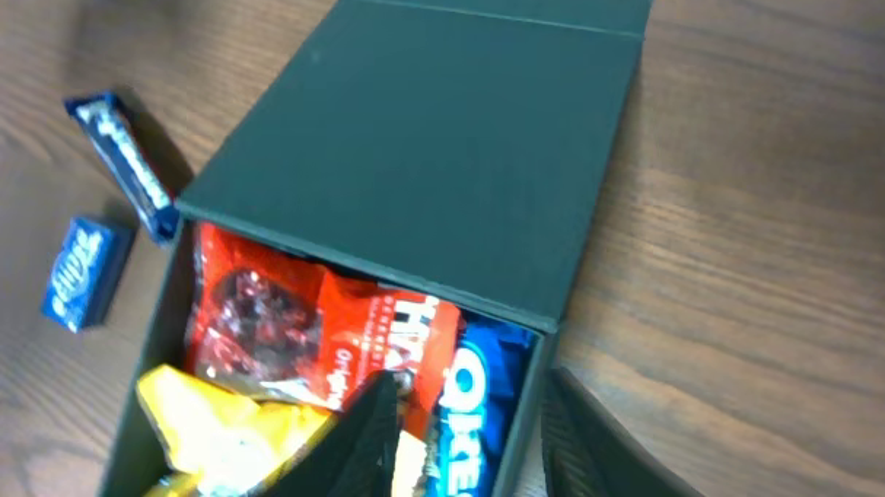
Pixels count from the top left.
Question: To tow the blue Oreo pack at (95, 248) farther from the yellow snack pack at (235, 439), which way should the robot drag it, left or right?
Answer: Left

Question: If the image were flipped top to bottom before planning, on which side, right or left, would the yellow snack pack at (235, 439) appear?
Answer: Left

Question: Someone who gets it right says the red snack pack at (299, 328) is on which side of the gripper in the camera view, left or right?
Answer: Left

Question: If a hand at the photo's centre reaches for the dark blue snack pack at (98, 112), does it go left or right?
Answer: Left

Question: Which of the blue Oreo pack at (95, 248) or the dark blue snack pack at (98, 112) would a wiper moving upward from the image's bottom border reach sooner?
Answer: The blue Oreo pack

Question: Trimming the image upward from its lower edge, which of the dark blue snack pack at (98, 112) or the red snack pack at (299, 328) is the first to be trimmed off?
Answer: The red snack pack

